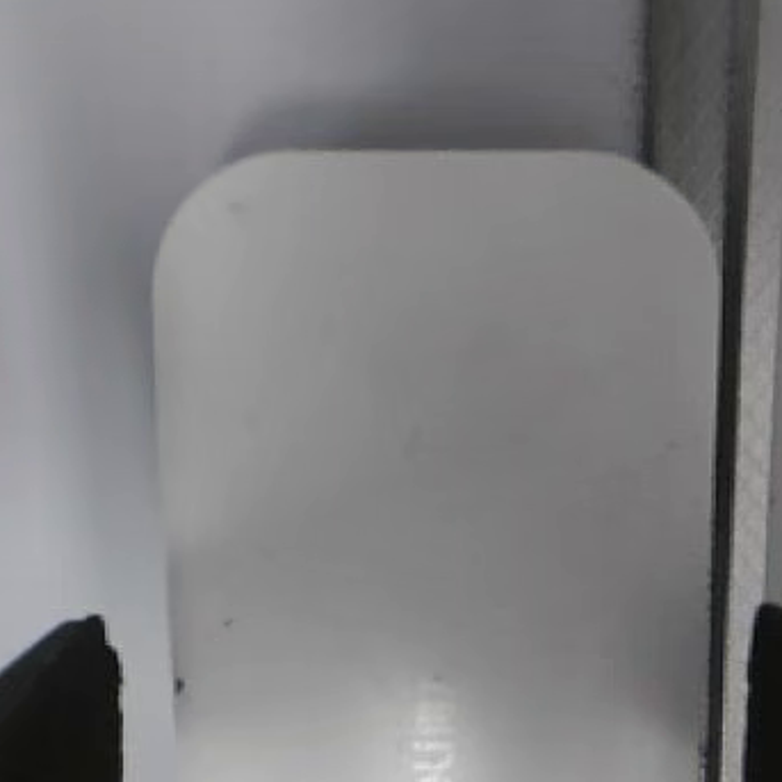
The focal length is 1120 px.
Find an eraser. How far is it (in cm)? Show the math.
Location: (436, 561)
Edge pixels: (172, 596), (707, 596)
Span in the image = 707 - 172 = 535 px
Real span ≈ 6.4 cm
Depth = focal length · real span / span in the image = 1120 · 6.4 / 535 = 13.4 cm
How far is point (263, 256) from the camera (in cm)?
12.8
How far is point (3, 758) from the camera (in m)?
0.092
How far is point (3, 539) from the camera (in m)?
0.169
